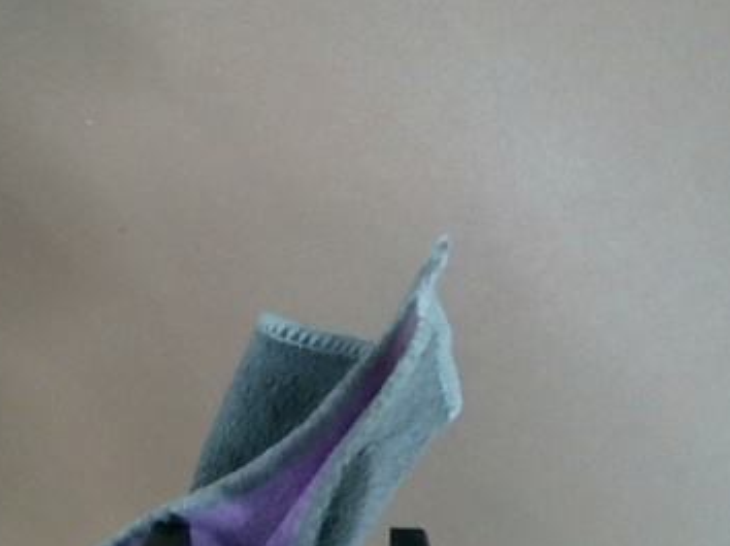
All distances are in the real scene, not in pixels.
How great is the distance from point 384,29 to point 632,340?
0.254 metres

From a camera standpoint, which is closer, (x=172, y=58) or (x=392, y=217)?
(x=172, y=58)

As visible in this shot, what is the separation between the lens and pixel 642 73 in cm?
45.5

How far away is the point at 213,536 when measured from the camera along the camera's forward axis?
153 millimetres

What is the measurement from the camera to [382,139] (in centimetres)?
44.8

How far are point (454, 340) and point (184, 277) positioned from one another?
17.1 centimetres

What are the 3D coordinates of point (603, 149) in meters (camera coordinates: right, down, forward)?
(0.137, -0.071, 0.468)

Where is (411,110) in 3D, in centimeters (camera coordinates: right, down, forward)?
(2.5, -8.9, 44.4)

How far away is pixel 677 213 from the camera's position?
1.605 ft

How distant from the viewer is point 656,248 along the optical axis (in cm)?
49.6

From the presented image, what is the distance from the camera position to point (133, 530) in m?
0.156

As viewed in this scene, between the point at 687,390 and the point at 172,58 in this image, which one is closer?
the point at 172,58

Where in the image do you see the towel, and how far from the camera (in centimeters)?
(333, 456), 15.0 centimeters

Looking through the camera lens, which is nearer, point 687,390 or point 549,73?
point 549,73

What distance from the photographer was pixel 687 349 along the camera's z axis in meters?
0.528

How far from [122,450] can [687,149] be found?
39.0 cm

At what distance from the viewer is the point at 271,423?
17.6 cm

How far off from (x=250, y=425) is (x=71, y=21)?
301 mm
